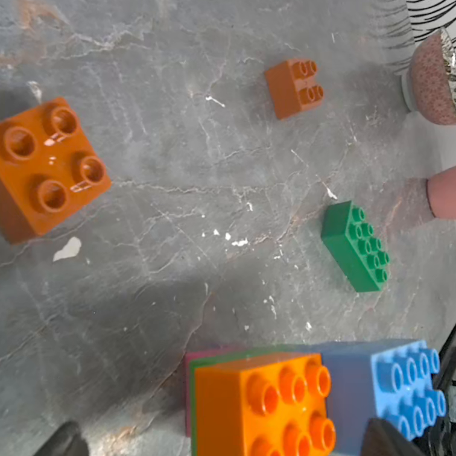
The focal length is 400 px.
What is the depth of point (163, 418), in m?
0.16
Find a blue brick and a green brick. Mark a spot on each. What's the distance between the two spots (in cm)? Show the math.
Blue brick: pixel (381, 372), depth ≈ 14.2 cm
Green brick: pixel (353, 243), depth ≈ 28.4 cm
Offset in the image plane ≈ 4.7 cm
Depth offset = 28.4 − 14.2 = 14.2 cm
Straight-line distance = √(offset in the image plane² + depth offset²) = √(4.7² + 14.2²) = 15.0 cm
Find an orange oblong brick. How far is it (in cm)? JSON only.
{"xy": [265, 424], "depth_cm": 11.8}
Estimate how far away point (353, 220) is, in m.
0.29
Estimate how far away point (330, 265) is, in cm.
29.2
